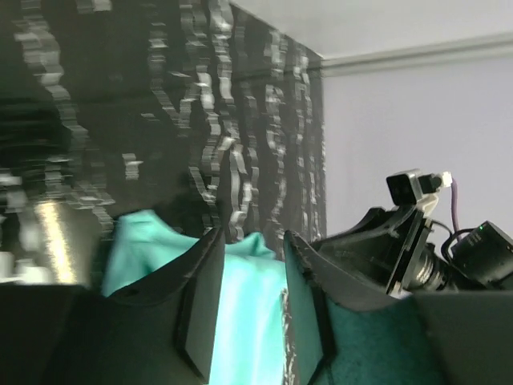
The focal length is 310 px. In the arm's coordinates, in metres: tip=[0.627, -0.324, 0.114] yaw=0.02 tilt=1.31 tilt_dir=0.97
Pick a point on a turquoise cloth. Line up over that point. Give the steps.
Turquoise cloth: pixel (250, 344)
Going straight down, the gripper lands at: (123, 229)
Gap right in the image ~ 0.139 m
Gap up in the image ~ -0.116 m
Image right, in the arm's axes = (cos(yaw), sin(yaw)) = (cos(0.02), sin(0.02)) = (1.000, 0.020)
Image up, in the arm's axes = (-sin(yaw), cos(yaw)) = (-0.020, 1.000)
Move = gap right * image right + gap up * image up = 0.139 * (1.000, 0.020) + (-0.116) * (-0.020, 1.000) = (0.141, -0.113) m
Goal = tip + move = (0.627, -0.324) + (0.141, -0.113) = (0.768, -0.437) m
Length of the move = sqrt(0.141**2 + (-0.113)**2) = 0.181 m
Lined up to begin with (within 0.02 m)? 0.181 >= 0.02, so no
